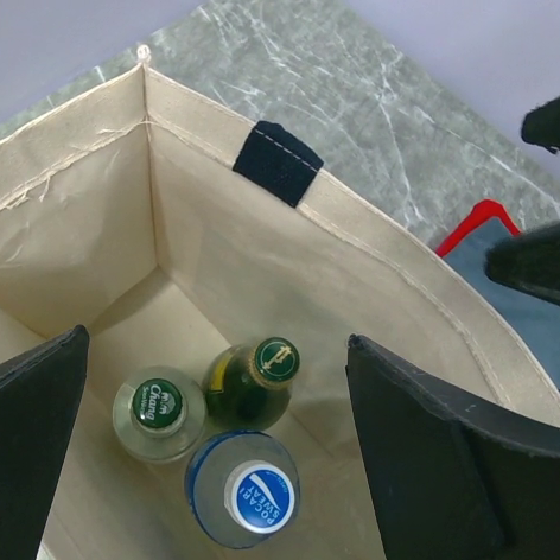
Assuming the fingertips can cover 7 centimeters in a straight line, is the canvas bag at <110, 218> too far for them to reach?
A) No B) Yes
Answer:
B
On screen, must the dark green cap at <158, 400> move down or up to reach the canvas bag at <110, 218>?
A) up B) down
Answer:
A
Which way, right or left, must a person slide the dark green cap at <158, 400> in this image to put it in line with the gripper?
A) left B) right
Answer:
B
Would a 6 centimeters advance along the gripper axis leave the fingertips short of the level of the dark green cap at <158, 400>?
A) Yes B) No
Answer:
B
